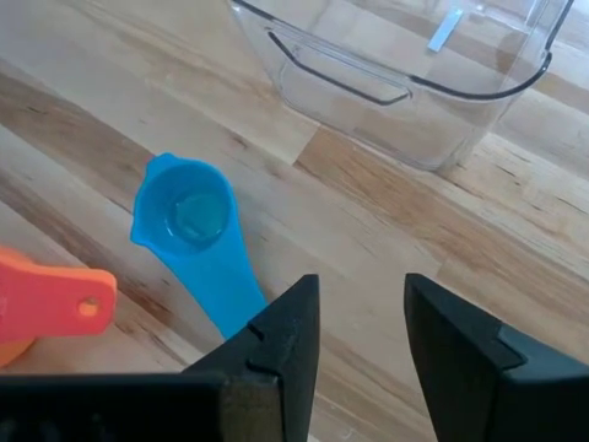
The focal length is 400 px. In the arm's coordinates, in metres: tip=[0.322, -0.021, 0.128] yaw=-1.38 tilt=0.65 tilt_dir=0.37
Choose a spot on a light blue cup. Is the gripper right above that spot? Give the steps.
Light blue cup: at (185, 221)
Where the gripper would land: (377, 315)
Error right in the image ≈ -0.122 m
Error up in the image ≈ 0.059 m
Image right, in the arm's axes = (cos(yaw), sin(yaw)) = (cos(-1.38), sin(-1.38)) = (0.190, -0.982)
Image up, in the arm's axes = (-sin(yaw), cos(yaw)) = (0.982, 0.190)
Move = error right × image right + error up × image up = -0.122 × (0.190, -0.982) + 0.059 × (0.982, 0.190) = (0.035, 0.131) m
Goal = tip + move = (0.322, -0.021) + (0.035, 0.131) = (0.357, 0.110) m
Distance to move = √(0.035² + 0.131²) = 0.136 m
Lined up (within 0.02 m)? 0.136 ≥ 0.02, so no
